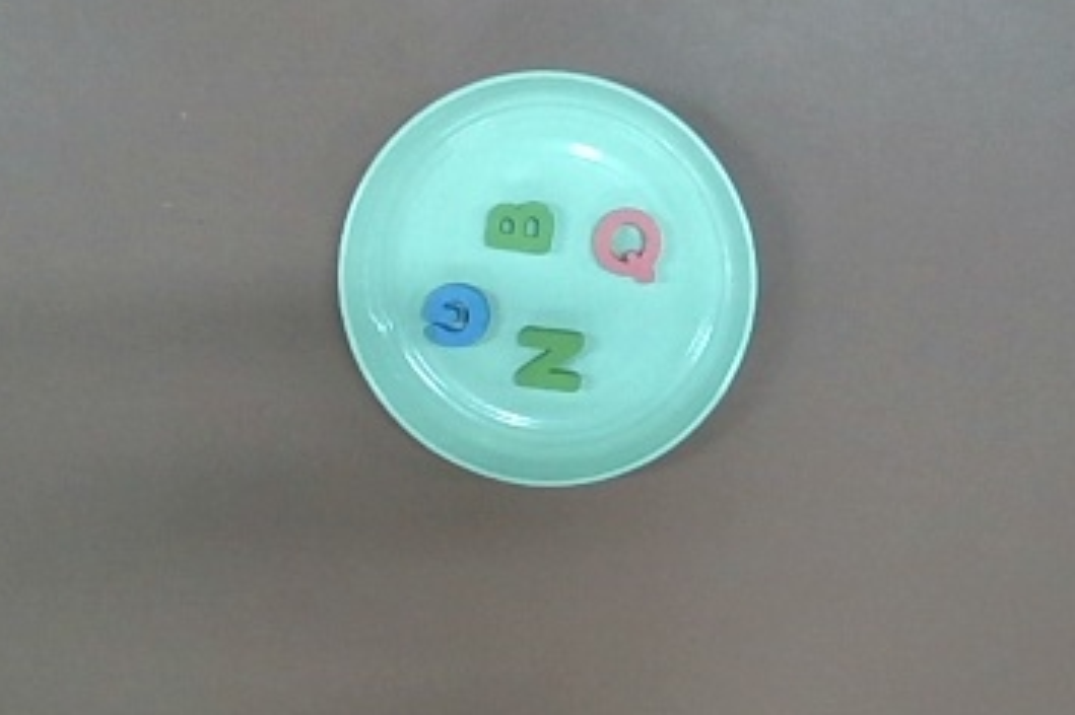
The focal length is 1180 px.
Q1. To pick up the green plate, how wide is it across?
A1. 19.8 centimeters

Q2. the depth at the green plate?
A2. 58.4 centimeters

